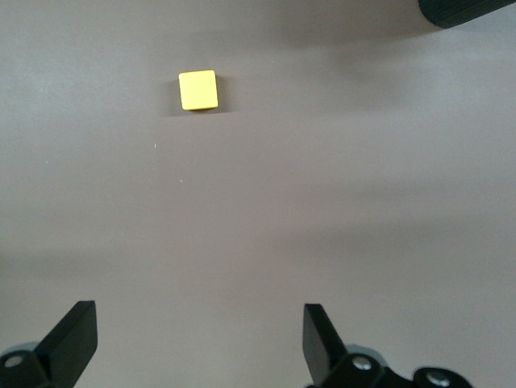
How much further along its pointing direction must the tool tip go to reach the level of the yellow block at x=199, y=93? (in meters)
approximately 0.344 m
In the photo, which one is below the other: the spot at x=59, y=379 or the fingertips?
the spot at x=59, y=379
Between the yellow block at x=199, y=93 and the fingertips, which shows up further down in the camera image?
the fingertips
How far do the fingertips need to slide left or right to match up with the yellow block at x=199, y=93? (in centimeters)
2.4 cm left
